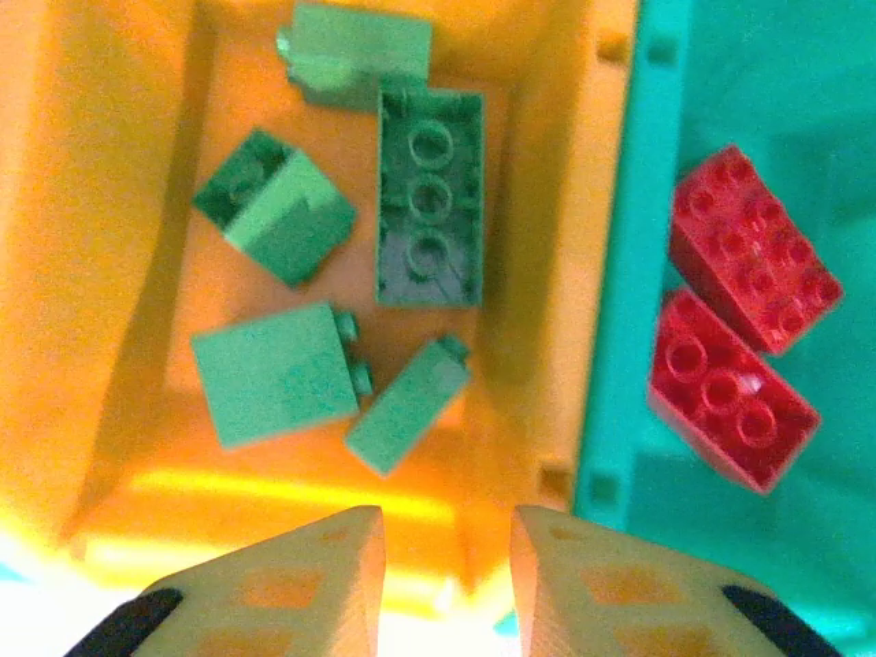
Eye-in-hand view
Tell me how long the green brick at 403,414 is, end to end. Around 4.2 cm.
From where the camera stands, is the small red plastic brick at 737,249 or the green lego at 278,375 closer? The green lego.
What does the green lego at 278,375 measure across? Around 3.8 cm.
Looking at the picture, what's the actual width of the green brick at 403,414? Around 1.5 cm.
